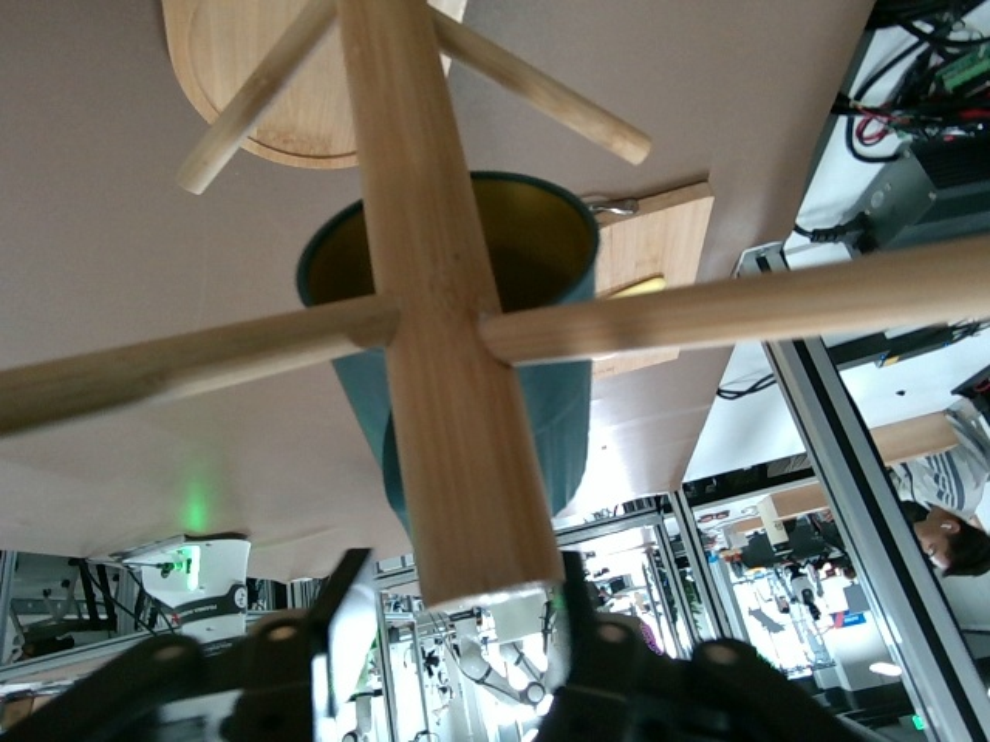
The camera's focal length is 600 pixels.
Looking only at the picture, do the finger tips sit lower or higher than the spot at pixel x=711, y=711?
higher
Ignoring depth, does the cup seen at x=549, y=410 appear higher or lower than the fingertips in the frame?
higher
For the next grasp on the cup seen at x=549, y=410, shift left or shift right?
right
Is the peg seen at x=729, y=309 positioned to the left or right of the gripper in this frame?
right
